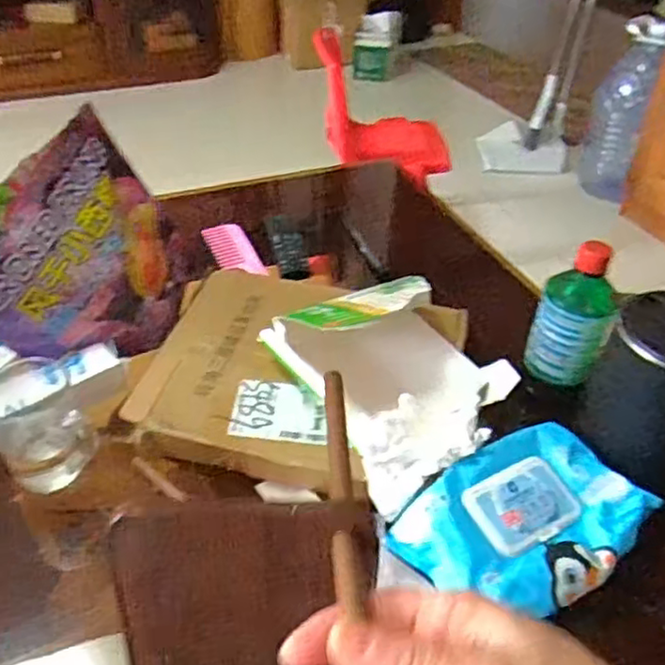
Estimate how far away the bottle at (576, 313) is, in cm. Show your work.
Edges: (600, 240), (552, 386)
True span ≈ 14.7 cm
Span in the image = √((600 - 552)² + (386 - 240)²) = 154 px
Focal length ≈ 670 px
Depth = focal length · true span / span in the image = 670 · 14.7 / 154 = 64.0 cm
